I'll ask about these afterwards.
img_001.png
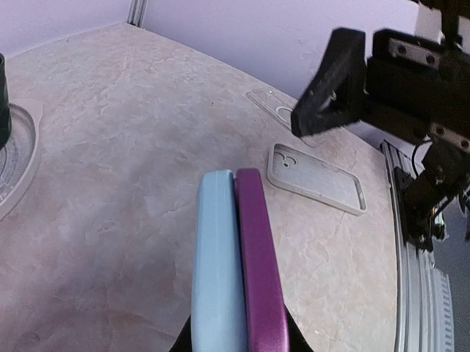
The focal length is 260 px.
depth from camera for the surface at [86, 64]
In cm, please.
35.8cm

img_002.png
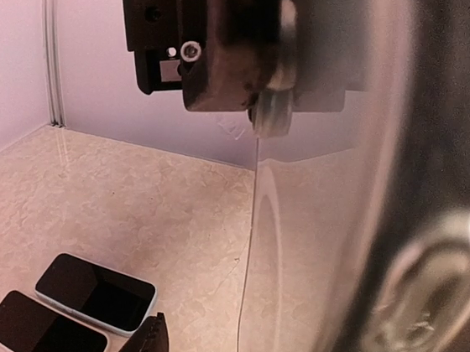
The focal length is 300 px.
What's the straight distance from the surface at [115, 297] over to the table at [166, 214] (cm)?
17.6cm

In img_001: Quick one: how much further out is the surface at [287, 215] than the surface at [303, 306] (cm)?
7.3cm

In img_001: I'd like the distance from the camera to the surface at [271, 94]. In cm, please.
48.7cm

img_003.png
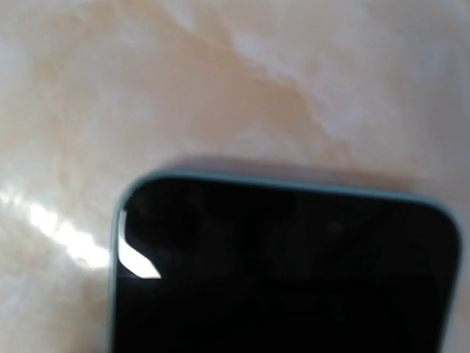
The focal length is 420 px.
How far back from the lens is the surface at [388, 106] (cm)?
8.8cm

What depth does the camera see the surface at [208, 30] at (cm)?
8.7cm

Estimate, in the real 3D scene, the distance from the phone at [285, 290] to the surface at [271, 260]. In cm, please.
0.7cm

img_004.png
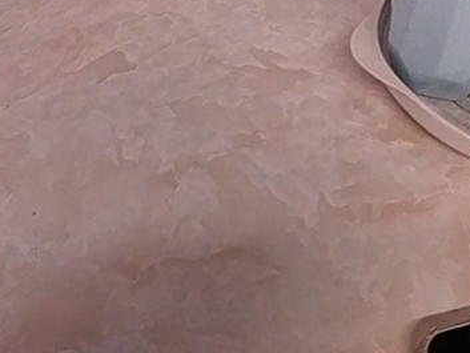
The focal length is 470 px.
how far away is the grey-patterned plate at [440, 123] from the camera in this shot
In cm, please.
26.0cm

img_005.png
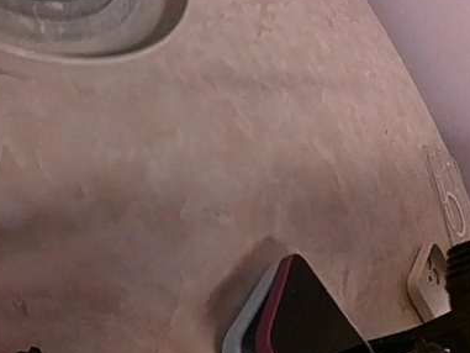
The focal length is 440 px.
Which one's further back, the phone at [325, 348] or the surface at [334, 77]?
The surface at [334, 77]

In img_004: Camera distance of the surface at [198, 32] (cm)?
33.8cm

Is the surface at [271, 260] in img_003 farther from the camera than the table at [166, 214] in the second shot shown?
No

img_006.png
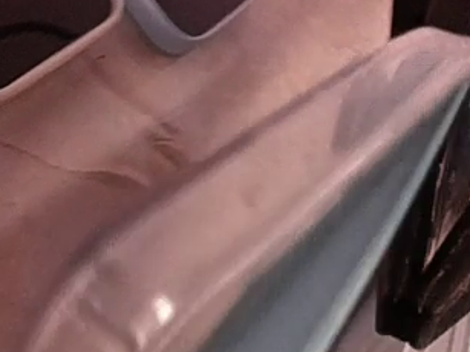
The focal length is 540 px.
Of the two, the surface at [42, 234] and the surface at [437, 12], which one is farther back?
The surface at [42, 234]

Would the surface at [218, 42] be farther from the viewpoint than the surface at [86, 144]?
Yes

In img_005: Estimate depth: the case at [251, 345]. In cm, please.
17.4cm

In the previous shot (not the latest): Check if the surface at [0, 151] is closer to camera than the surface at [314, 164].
Yes

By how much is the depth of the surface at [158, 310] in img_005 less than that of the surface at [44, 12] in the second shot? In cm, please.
40.6cm

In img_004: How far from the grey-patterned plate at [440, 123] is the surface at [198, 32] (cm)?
18.4cm

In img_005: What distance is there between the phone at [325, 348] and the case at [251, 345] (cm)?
4.2cm

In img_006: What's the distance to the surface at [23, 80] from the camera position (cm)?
13.3cm

